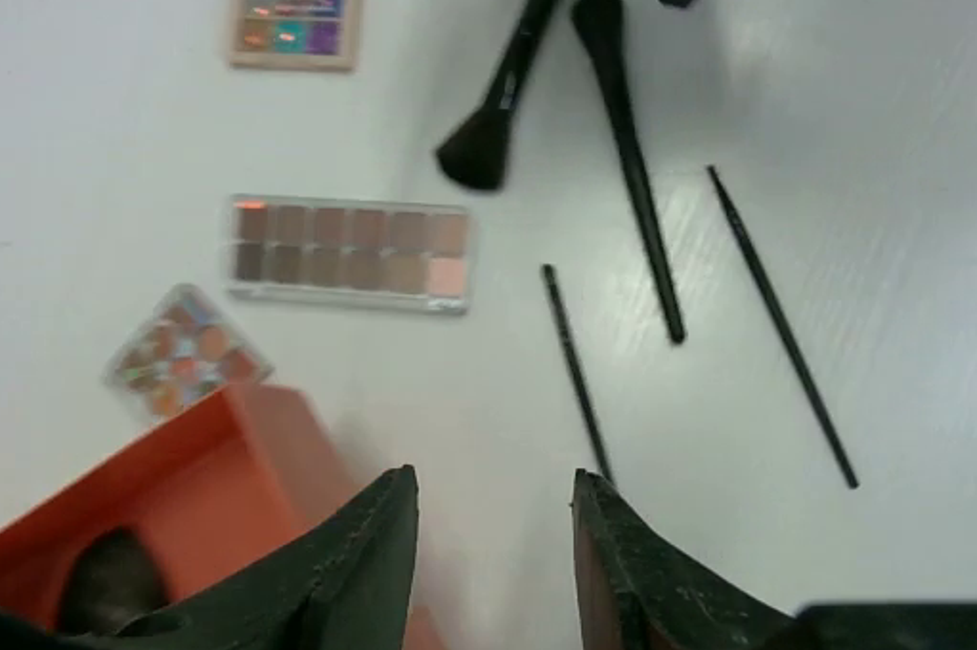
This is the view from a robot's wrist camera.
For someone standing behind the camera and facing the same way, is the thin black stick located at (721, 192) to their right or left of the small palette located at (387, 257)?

right

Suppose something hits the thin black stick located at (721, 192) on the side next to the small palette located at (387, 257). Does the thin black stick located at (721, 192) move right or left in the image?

right

